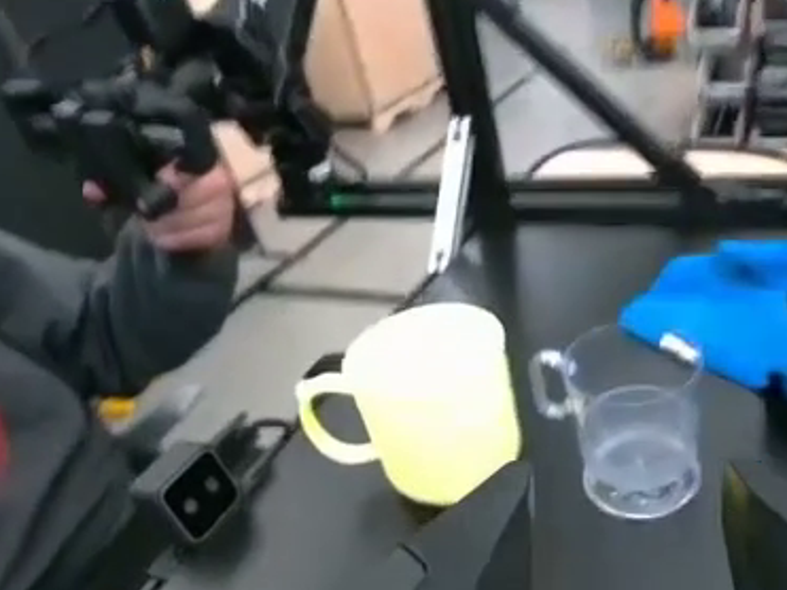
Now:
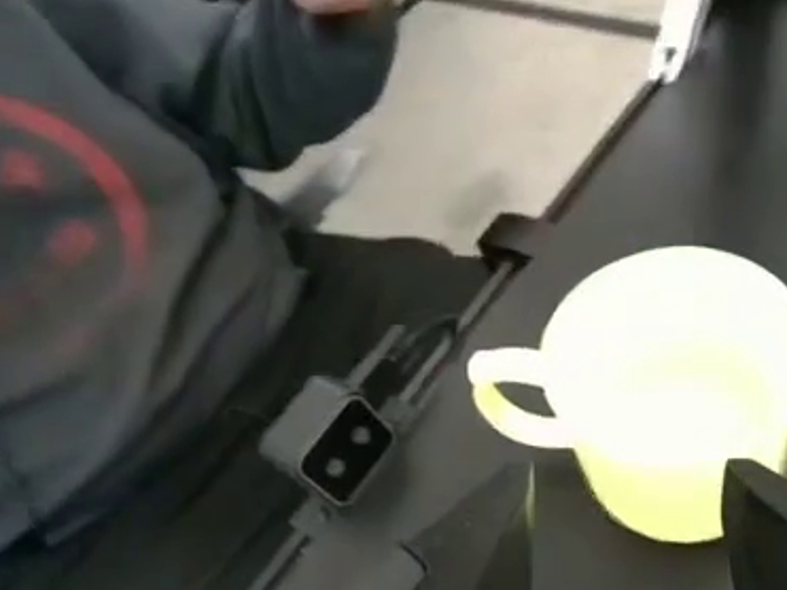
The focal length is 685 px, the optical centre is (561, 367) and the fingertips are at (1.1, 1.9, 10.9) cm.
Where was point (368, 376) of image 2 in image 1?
[218, 441]
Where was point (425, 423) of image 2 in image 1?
[261, 489]
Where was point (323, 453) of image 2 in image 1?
[181, 491]
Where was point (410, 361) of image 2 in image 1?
[251, 443]
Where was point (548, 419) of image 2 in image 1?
[356, 448]
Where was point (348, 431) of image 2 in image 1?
[202, 479]
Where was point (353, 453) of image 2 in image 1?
[205, 497]
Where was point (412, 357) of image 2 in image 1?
[253, 441]
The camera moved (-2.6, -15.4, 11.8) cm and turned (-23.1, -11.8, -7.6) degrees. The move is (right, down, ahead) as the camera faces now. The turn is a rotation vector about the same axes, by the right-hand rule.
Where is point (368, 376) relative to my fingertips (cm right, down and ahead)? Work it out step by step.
Same point in image 1: (218, 441)
Lens distortion: small
Corrected for the turn = (218, 441) rotated by (23.1, 11.8, 7.6) degrees = (381, 127)
Disparity in y = 127 - 376 = -249 px
Pixels from centre = 127 - 367 = -240 px
Depth = (focal length * move down - pixels from centre * move ahead) / disparity = (685 * (-15.4) - (-240) * 11.8) / (-249) = (-10549 - (-2832)) / (-249) = -7717 / (-249) = 31.0 cm
Right of the camera = (x - centre x) * depth / focal length = (368 - 561) * 31.0 / 685 = -8.7 cm
Down from the camera = (y - centre y) * depth / focal length = (376 - 367) * 31.0 / 685 = 0.4 cm
From the fingertips = (right, down, depth) - fingertips = (-8.7, 0.4, 31.0) - (1.1, 1.9, 10.9) = (-9.8, -1.5, 20.1) cm
Between the fingers? no
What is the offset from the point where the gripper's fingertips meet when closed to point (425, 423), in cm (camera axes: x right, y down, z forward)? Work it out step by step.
Same point in image 1: (261, 489)
Lens distortion: small
Corrected for the turn = (261, 489) rotated by (23.1, 11.8, 7.6) degrees = (420, 179)
Disparity in y = 179 - 423 = -244 px
Pixels from centre = 179 - 367 = -188 px
Depth = (focal length * move down - pixels from centre * move ahead) / disparity = (685 * (-15.4) - (-188) * 11.8) / (-244) = (-10549 - (-2218.4)) / (-244) = -8330.6 / (-244) = 34.1 cm
Right of the camera = (x - centre x) * depth / focal length = (425 - 561) * 34.1 / 685 = -6.8 cm
Down from the camera = (y - centre y) * depth / focal length = (423 - 367) * 34.1 / 685 = 2.8 cm
From the fingertips = (right, down, depth) - fingertips = (-6.8, 2.8, 34.1) - (1.1, 1.9, 10.9) = (-7.9, 0.9, 23.2) cm
Between the fingers? no
